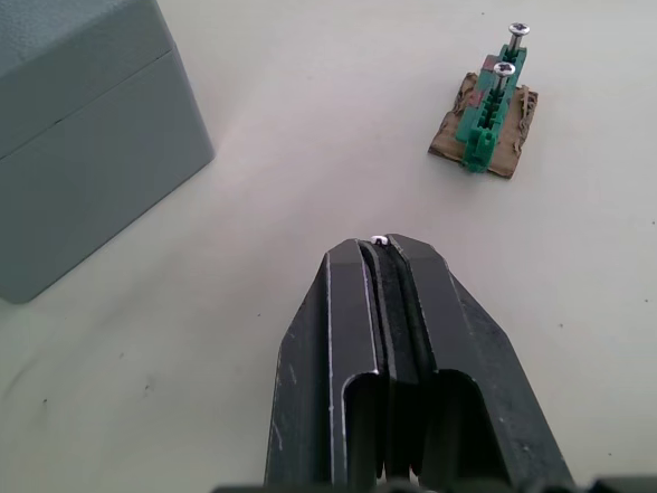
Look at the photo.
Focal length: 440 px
depth reading for the spot at (27,280) (inches): 4.7
the spot at (515,162) or the spot at (394,404) farther away: spot at (515,162)
the spot at (435,142) z-depth (inches): 5.5
the spot at (438,142) camera depth (inches): 5.5
Euclidean distance the spot at (438,142) to the spot at (515,162) (inches): 1.0
